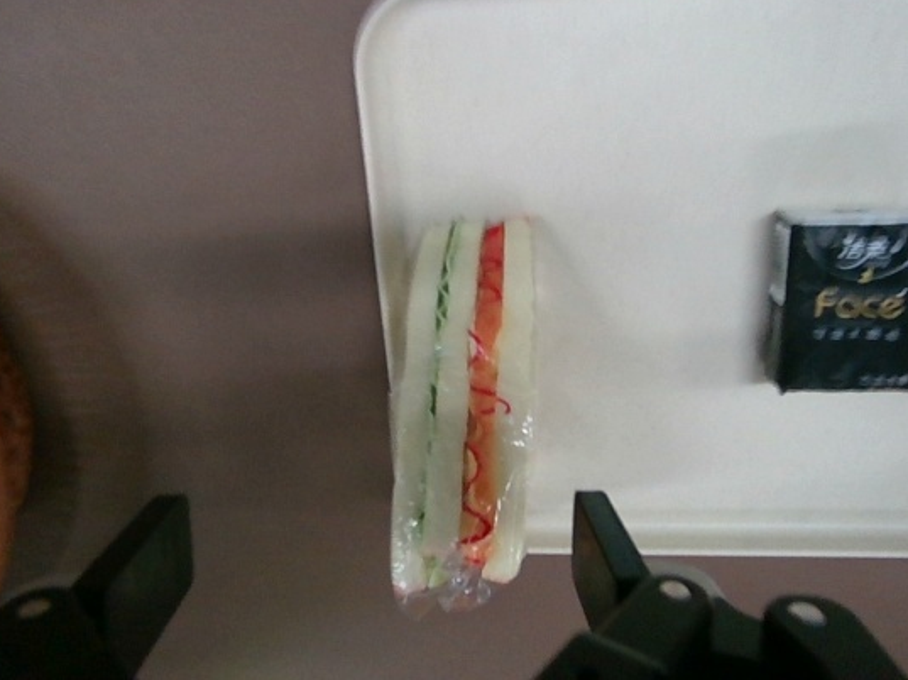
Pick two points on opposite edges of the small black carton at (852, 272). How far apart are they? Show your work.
Real span ≈ 7.1 cm
Edges: (844, 389), (857, 210)
Span in pixels = √((857 - 844)² + (389 - 210)²) = 179 px
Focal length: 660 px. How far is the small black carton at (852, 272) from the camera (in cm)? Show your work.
Depth = focal length · real span / span in pixels = 660 · 7.1 / 179 = 26.2 cm
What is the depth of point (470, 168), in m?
0.28
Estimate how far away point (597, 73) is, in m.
0.27
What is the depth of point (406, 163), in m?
0.29
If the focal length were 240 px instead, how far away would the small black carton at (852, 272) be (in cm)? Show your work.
Depth = focal length · real span / span in pixels = 240 · 7.1 / 179 = 9.5 cm
